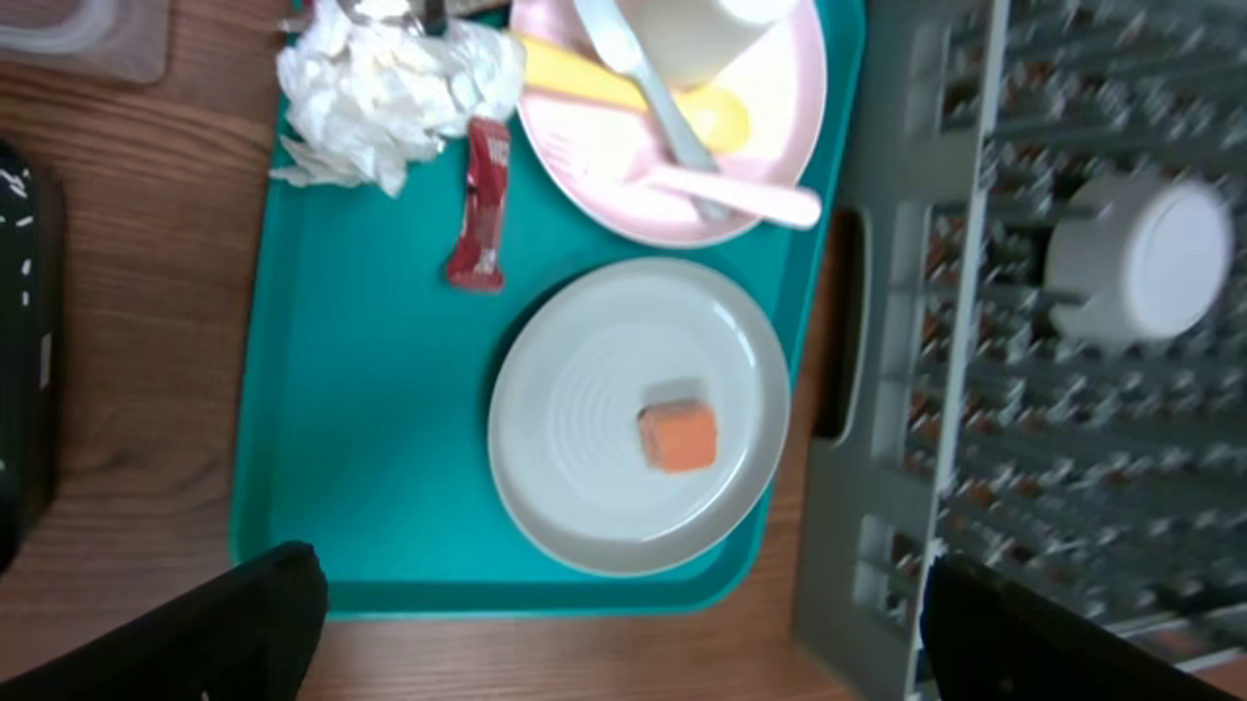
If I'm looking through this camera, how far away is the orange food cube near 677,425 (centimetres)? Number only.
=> 36.4
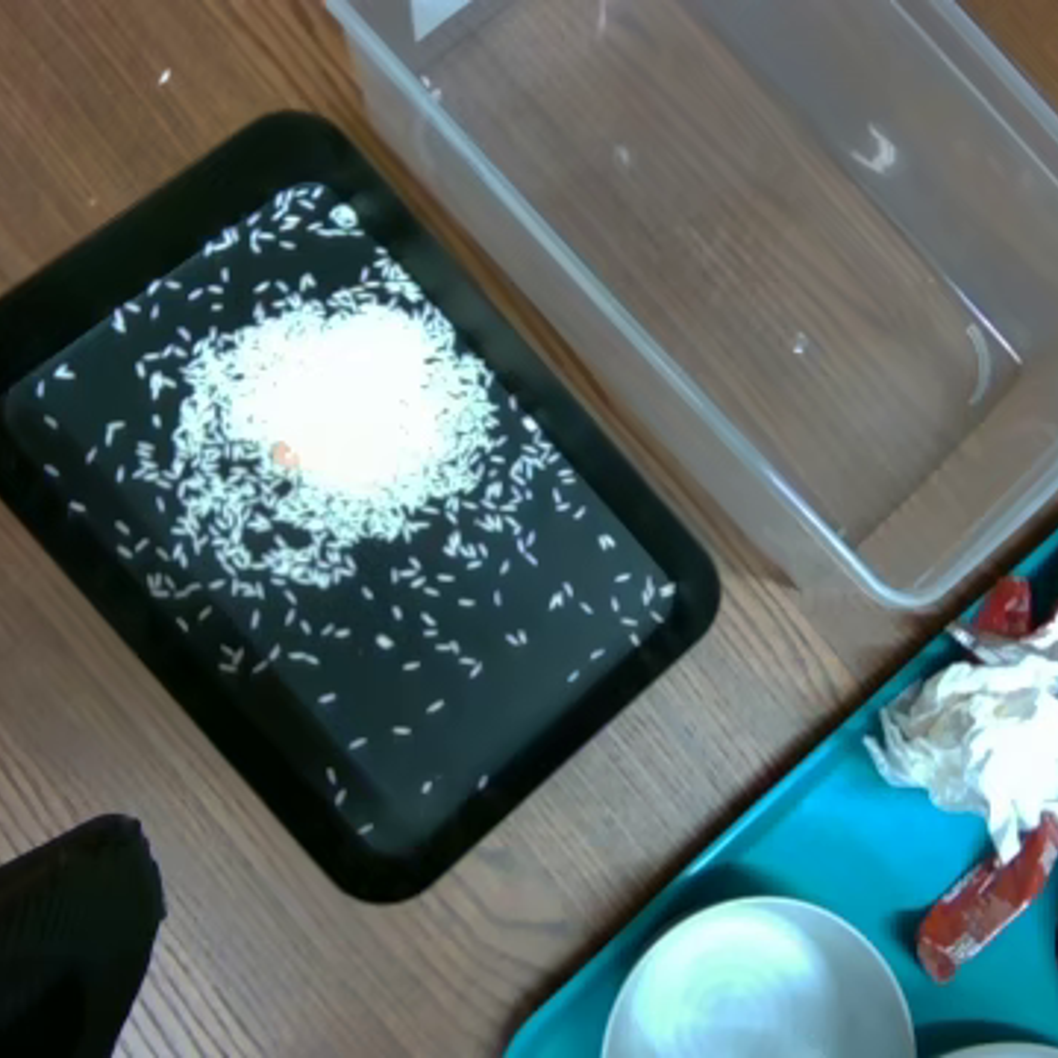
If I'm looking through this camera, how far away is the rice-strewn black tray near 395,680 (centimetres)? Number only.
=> 39.2
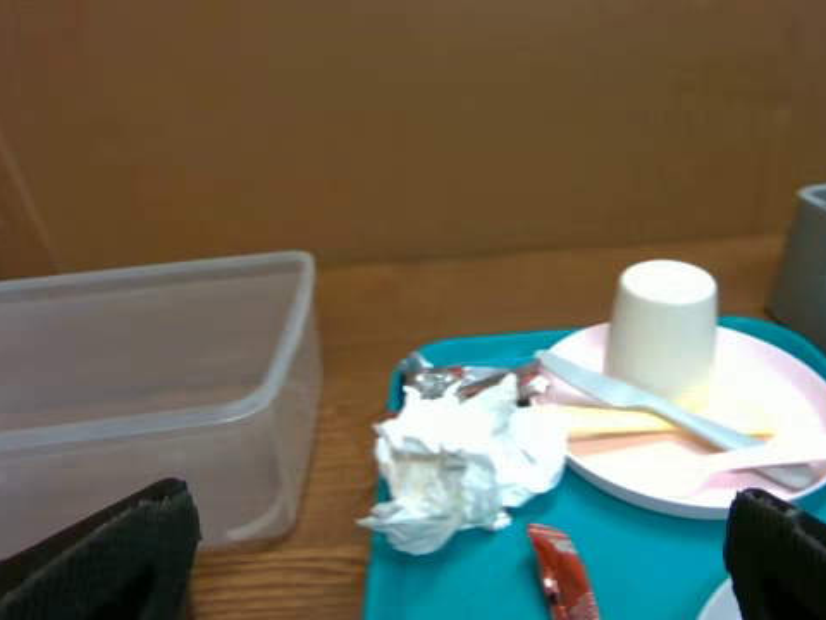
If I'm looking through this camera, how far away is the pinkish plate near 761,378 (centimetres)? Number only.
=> 38.0
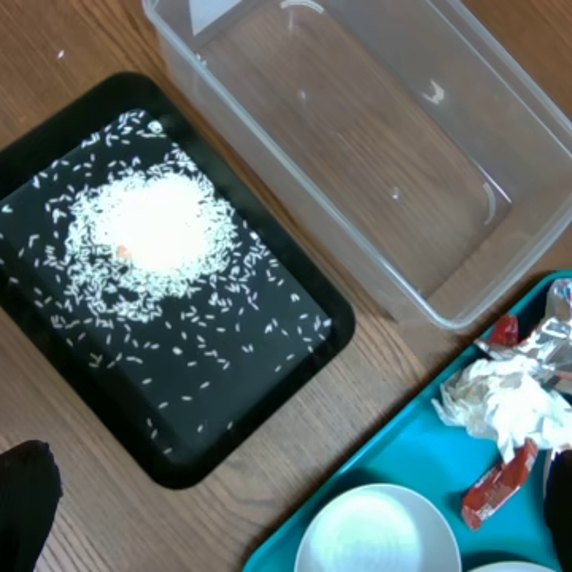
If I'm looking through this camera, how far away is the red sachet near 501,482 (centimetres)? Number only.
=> 41.0
